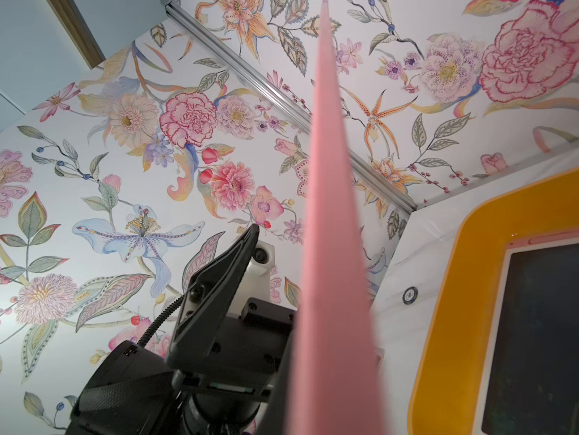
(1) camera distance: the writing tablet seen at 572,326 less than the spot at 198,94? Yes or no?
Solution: Yes
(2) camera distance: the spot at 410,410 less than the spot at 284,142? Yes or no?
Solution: Yes
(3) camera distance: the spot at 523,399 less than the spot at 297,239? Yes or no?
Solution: Yes
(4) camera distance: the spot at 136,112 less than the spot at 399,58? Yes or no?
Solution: No
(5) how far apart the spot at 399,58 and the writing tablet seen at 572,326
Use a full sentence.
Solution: Measured in 3D, the distance from the spot at 399,58 to the writing tablet seen at 572,326 is 480 mm.
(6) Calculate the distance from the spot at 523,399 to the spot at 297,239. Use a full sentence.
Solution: A string stretched from the spot at 523,399 to the spot at 297,239 would measure 505 mm.
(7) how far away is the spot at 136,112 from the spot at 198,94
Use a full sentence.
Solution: The real-world distance between the spot at 198,94 and the spot at 136,112 is approximately 166 mm.
